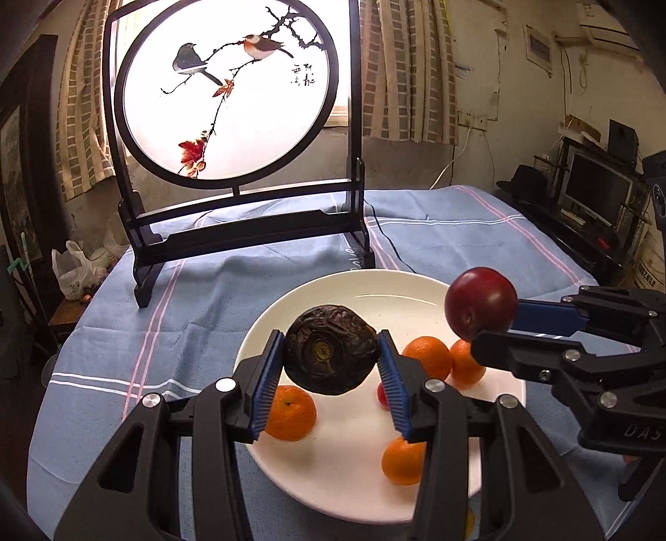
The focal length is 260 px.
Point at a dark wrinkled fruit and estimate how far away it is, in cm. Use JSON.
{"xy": [331, 360], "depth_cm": 10.5}
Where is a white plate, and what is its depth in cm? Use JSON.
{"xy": [358, 287], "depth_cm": 28.8}
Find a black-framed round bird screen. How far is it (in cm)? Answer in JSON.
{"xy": [233, 96], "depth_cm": 24.5}
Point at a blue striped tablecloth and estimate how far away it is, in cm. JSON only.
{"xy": [196, 300], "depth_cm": 29.9}
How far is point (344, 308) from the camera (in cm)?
11.7
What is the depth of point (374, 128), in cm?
80.3
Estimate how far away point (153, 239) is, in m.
0.348
